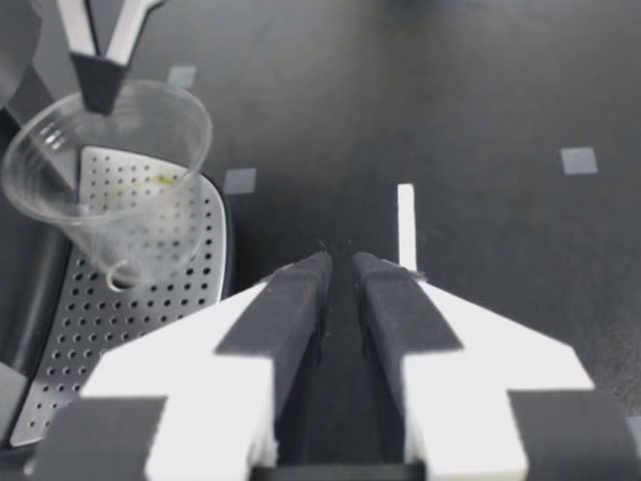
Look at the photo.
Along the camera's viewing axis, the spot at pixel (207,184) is 399 millimeters out.
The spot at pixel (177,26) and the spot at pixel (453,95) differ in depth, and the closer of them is the spot at pixel (453,95).
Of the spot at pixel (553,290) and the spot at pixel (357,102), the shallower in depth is the spot at pixel (553,290).
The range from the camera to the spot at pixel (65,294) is 377 millimeters.
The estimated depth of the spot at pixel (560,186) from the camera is 389 millimeters.
